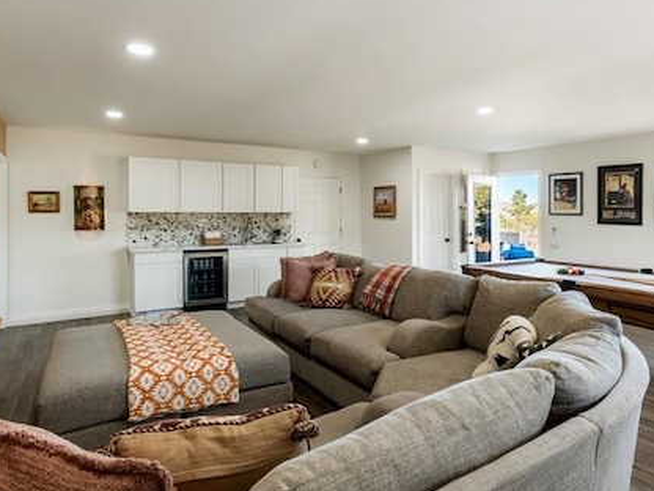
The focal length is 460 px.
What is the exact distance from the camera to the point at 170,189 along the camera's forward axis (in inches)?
244

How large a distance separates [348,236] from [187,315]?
4.67 meters

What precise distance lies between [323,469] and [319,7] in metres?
2.17

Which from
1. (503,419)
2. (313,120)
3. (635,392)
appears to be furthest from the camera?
(313,120)

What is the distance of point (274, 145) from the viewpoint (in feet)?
22.9

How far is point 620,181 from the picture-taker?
5.72m

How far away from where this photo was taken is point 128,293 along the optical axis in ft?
20.4

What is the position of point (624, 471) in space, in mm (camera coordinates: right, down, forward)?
(972, 734, 1432)

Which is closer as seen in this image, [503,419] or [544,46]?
[503,419]

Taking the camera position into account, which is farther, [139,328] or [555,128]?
[555,128]

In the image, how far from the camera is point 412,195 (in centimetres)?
684

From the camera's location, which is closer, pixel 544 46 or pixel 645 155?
pixel 544 46

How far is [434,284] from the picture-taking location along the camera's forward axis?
320 cm

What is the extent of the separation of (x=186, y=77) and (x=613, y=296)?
3663mm

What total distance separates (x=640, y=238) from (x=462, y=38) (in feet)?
14.6

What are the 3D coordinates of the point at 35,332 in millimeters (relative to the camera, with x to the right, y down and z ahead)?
(-3121, 938, 5231)

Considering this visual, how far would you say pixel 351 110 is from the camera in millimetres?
4555

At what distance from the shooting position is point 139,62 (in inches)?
126

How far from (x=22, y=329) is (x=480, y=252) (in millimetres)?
6166

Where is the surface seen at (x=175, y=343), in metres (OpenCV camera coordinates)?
(-0.88, 0.58, 2.79)

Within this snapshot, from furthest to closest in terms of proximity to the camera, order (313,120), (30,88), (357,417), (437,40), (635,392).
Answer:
(313,120) > (30,88) > (437,40) > (357,417) > (635,392)

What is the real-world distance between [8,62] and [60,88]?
64 cm

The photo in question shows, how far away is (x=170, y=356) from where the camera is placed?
258cm
